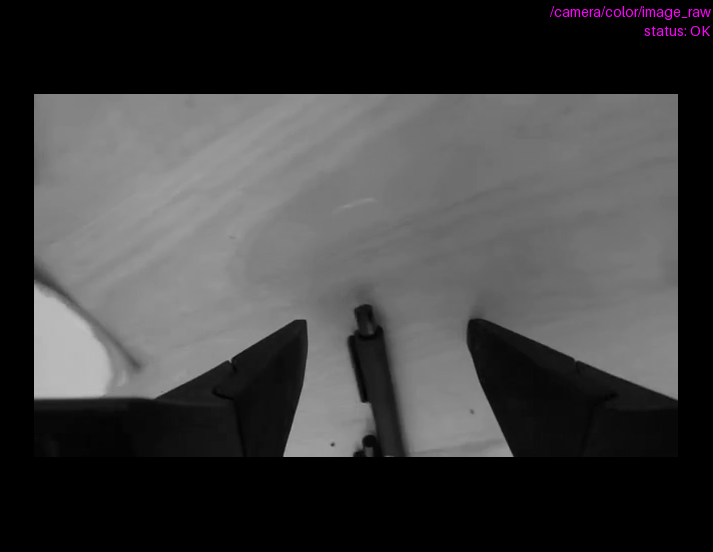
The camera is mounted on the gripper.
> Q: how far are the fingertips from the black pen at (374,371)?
I estimate 1.5 cm.
